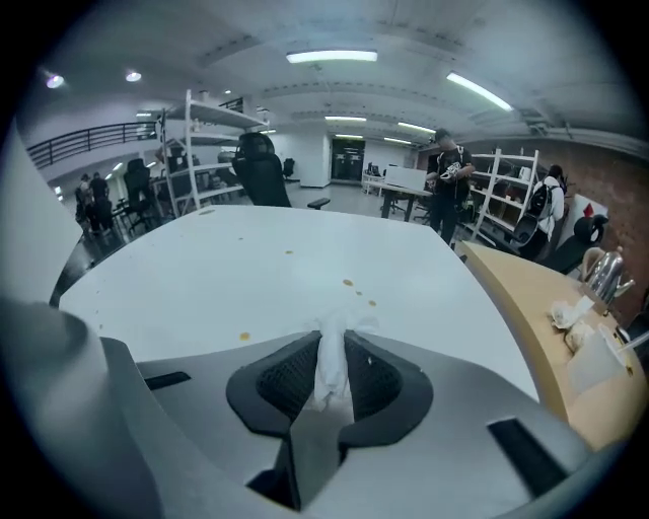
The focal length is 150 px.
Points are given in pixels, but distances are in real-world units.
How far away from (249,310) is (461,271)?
310 millimetres

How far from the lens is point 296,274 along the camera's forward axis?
0.188 metres

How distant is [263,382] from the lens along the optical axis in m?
0.059

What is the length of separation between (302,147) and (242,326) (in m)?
6.609

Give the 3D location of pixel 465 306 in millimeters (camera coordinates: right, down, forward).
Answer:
(165, 59, 149)

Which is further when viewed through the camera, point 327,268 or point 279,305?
point 327,268

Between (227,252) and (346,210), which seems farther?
(346,210)

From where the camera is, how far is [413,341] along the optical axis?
11.6 cm

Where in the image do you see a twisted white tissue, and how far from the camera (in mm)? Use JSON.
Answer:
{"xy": [332, 371], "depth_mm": 97}

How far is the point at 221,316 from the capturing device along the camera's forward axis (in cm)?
12.4

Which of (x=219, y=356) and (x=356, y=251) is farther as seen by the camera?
(x=356, y=251)

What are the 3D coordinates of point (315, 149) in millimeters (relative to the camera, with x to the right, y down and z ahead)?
(-605, -4110, 5056)

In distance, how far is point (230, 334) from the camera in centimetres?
11.2

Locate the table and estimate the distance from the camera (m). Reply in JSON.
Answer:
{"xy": [255, 264], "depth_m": 0.201}

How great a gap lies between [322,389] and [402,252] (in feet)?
0.752

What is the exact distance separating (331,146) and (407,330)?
6484 millimetres

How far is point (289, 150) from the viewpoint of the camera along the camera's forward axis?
16.868 ft

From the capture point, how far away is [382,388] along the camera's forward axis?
65 mm

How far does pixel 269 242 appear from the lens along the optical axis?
25.5 centimetres
